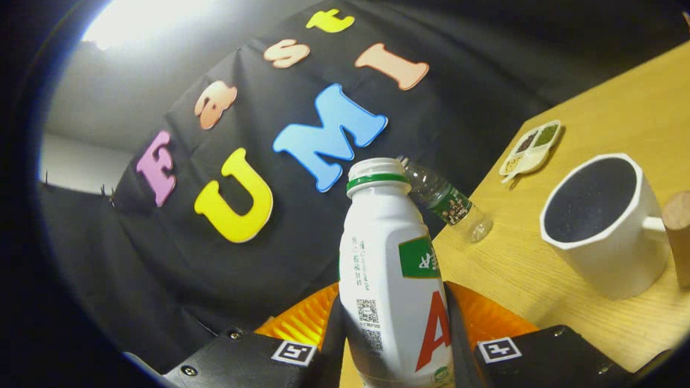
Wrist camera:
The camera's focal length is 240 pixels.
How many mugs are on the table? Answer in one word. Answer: One
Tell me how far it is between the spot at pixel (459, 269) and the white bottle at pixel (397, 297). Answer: approx 28.2 cm
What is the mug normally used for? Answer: Drinking hot beverages.
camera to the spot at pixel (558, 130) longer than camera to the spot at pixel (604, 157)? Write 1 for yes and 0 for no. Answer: 1
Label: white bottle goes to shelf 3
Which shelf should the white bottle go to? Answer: The white bottle should go to shelf 3.
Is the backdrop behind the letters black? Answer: Yes, it's black.
